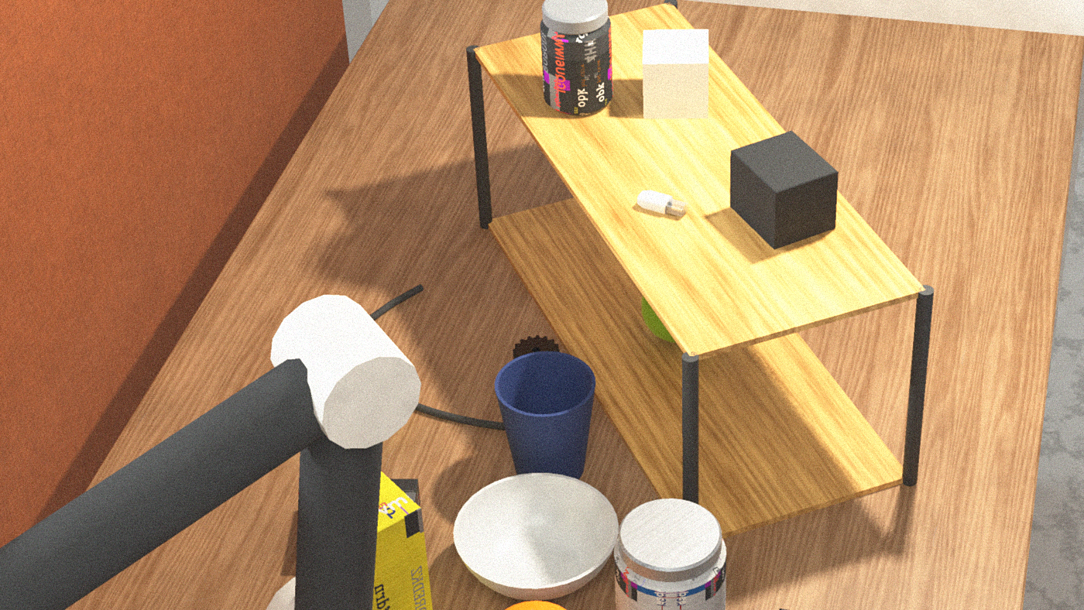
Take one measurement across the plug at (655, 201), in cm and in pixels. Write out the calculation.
Real size ≈ 4.2 cm
Opposite edges: (638, 197), (686, 210)
Size in pixels = √((686 - 638)² + (210 - 197)²) = 50 px
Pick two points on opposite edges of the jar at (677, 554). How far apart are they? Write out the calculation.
Real size ≈ 8.4 cm
Opposite edges: (614, 554), (725, 554)
Size in pixels = 725 - 614 = 111 px
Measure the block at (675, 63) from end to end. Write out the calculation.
Real size ≈ 7.9 cm
Opposite edges: (675, 29), (675, 118)
Size in pixels = 118 - 29 = 89 px
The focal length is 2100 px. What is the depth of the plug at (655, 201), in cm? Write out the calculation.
Distance = focal length · real size / size in pixels = 2100 · 4.2 / 50 = 176.4 cm
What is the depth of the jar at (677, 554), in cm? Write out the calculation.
Distance = focal length · real size / size in pixels = 2100 · 8.4 / 111 = 158.9 cm
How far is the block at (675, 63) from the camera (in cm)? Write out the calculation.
Distance = focal length · real size / size in pixels = 2100 · 7.9 / 89 = 186.4 cm
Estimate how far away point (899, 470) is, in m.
1.786
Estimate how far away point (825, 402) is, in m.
1.860
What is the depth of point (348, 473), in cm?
142.2
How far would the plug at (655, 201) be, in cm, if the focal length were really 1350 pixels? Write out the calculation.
Distance = focal length · real size / size in pixels = 1350 · 4.2 / 50 = 113.4 cm
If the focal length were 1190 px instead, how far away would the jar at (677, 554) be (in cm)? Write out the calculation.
Distance = focal length · real size / size in pixels = 1190 · 8.4 / 111 = 90.1 cm
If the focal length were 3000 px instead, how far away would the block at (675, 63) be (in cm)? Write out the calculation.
Distance = focal length · real size / size in pixels = 3000 · 7.9 / 89 = 266.3 cm
